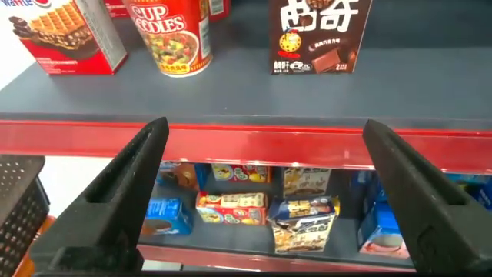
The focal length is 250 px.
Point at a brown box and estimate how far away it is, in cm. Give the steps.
Location: (319, 35)
Endpoints: (270, 37), (362, 37)
Size in the image = 362 - 270 = 92 px
True size ≈ 8.2 cm
Distance from the camera = focal length · true size / size in the image = 250 · 8.2 / 92 = 22.3 cm
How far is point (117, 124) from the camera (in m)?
0.24
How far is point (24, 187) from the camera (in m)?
0.27
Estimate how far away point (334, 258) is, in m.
0.48
